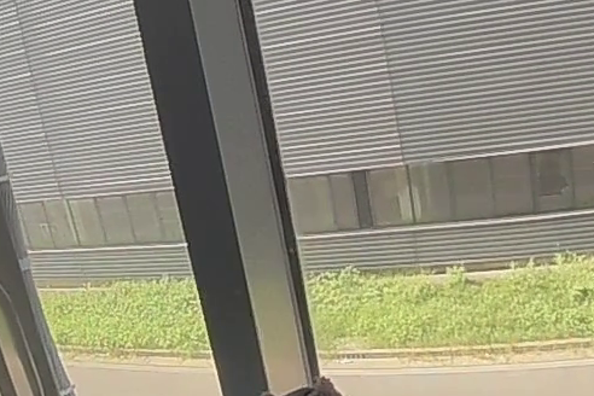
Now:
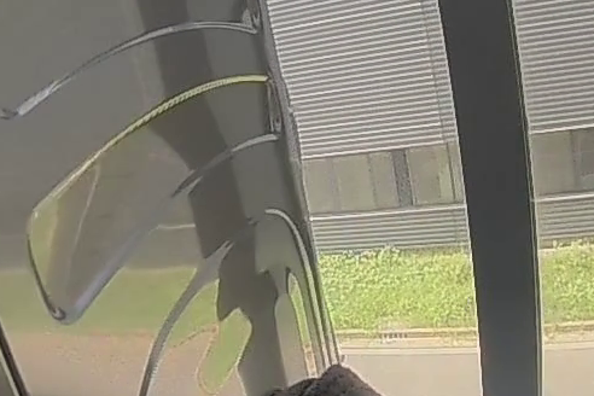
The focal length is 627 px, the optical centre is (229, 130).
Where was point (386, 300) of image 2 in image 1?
[175, 339]
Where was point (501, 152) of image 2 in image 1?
[222, 216]
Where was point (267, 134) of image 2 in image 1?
out of view
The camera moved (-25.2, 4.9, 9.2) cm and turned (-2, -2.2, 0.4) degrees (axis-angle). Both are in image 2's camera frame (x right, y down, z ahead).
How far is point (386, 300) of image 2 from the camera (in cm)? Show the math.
Same point in image 1: (175, 339)
Lens distortion: too large to triangulate
Estimated depth ≈ 80.7 cm
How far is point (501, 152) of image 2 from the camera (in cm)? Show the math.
Same point in image 1: (222, 216)
Lens distortion: too large to triangulate
Estimated depth ≈ 59.6 cm
